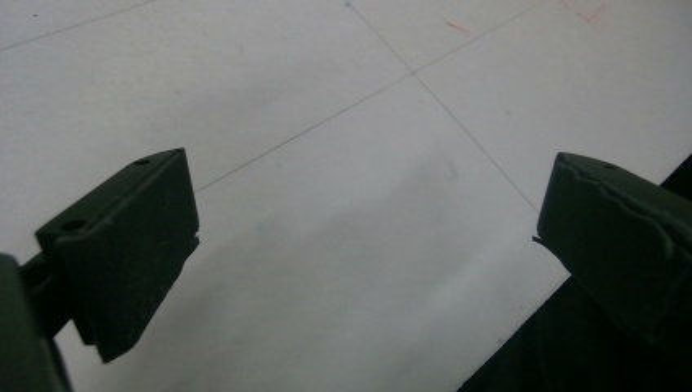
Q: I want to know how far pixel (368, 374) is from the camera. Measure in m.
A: 0.111 m
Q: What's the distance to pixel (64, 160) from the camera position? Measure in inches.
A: 4.8 in
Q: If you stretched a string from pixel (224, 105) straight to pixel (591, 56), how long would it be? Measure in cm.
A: 18.7 cm
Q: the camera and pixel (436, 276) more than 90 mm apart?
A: Yes
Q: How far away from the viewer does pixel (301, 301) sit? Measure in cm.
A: 11.6 cm
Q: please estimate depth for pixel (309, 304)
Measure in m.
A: 0.116 m
